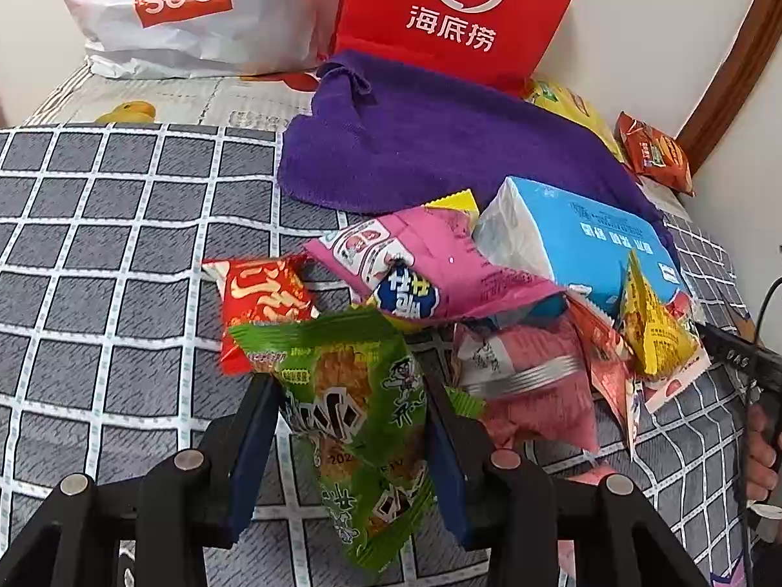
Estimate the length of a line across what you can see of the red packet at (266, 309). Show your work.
Actual span ≈ 4.3 cm
Endpoints: (221, 317), (314, 301)
Apparent span = √((314 − 221)² + (317 − 301)²) = 94 px
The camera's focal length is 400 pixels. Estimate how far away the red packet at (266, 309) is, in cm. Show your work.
Depth = focal length × actual span / apparent span = 400 × 4.3 / 94 = 18.3 cm
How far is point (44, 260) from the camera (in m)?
0.178
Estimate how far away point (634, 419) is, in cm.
18.0
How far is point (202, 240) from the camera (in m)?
0.208
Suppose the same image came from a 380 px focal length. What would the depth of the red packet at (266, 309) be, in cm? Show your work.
Depth = focal length × actual span / apparent span = 380 × 4.3 / 94 = 17.4 cm
